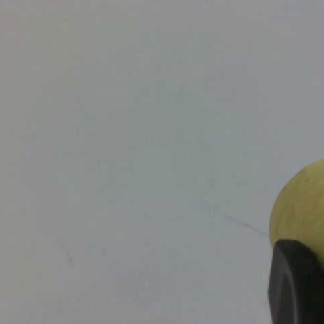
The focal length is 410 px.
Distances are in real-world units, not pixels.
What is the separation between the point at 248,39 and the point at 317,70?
105 millimetres

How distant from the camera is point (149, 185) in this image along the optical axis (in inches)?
19.39

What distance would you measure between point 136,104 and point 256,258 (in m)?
0.25

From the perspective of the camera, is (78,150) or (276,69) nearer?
(78,150)

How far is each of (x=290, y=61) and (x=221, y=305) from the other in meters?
0.33

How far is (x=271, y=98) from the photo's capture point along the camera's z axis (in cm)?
53.4

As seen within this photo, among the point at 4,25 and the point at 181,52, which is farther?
the point at 181,52

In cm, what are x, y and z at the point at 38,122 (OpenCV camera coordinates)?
(-13.9, -4.4, 45.7)

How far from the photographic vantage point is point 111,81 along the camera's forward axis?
1.571ft

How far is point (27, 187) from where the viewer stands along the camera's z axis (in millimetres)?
455

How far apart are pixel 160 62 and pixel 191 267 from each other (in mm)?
254

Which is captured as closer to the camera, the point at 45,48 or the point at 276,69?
the point at 45,48

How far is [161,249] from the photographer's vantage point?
0.50m

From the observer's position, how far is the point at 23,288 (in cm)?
44.7

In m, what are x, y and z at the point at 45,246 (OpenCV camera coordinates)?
(-0.131, 0.094, 0.456)

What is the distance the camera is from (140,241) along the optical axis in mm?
490

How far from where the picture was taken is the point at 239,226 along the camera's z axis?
525 millimetres

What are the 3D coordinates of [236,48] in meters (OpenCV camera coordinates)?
(0.093, -0.141, 0.519)

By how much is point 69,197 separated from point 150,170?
10.0 centimetres

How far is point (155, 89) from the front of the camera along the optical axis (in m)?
0.49

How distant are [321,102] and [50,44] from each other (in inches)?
13.84
